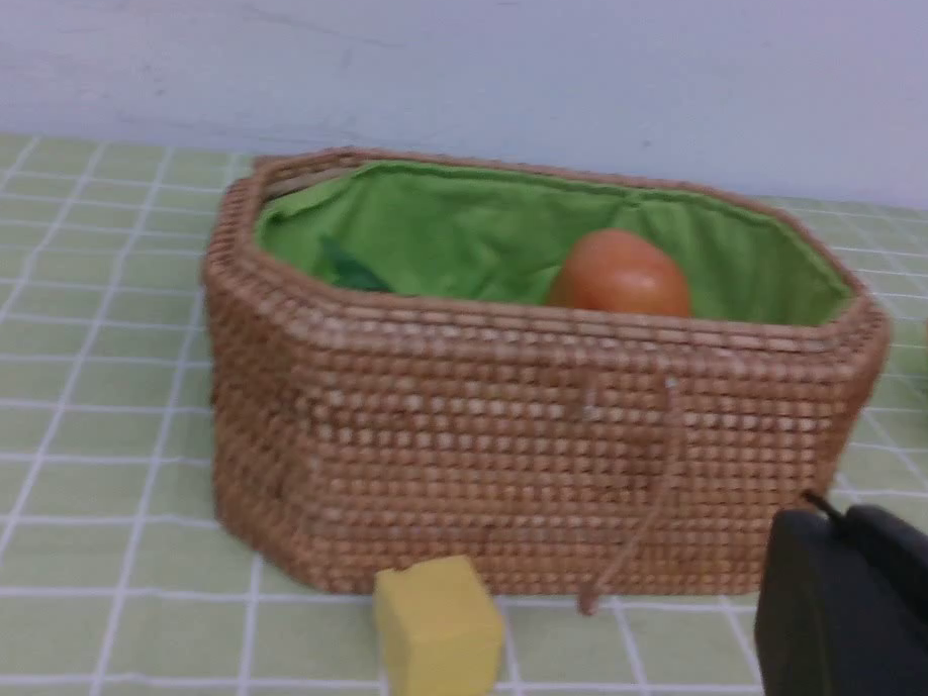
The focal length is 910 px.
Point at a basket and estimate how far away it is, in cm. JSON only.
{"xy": [583, 446], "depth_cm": 32.1}
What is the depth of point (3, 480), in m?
0.372
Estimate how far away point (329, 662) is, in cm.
31.8
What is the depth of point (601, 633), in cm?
35.2
